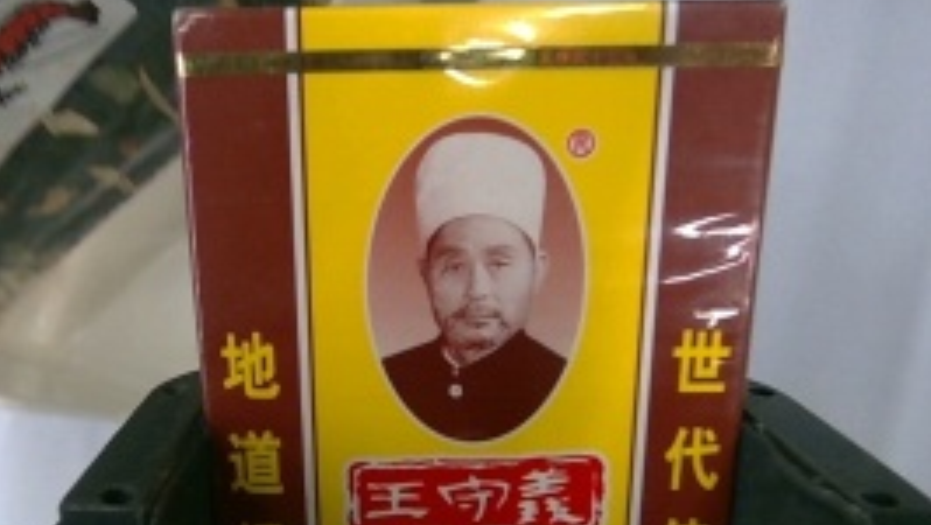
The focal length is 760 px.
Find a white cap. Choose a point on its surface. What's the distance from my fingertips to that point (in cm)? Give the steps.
Where the fingertips would meet: at (443, 428), depth: about 11.4 cm
White cap: at (477, 176), depth: about 6.8 cm
Forward = object depth - fingertip depth = 6.8 - 11.4 = -4.6 cm
Right of the fingertips: about -0.1 cm
Down from the fingertips: about -2.5 cm
Distance = sqrt(forward^2 + right^2 + down^2) = sqrt((-4.6)^2 + (-0.1)^2 + (-2.5)^2) = 5.2 cm
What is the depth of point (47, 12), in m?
0.172
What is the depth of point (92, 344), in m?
0.280
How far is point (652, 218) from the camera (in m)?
0.069
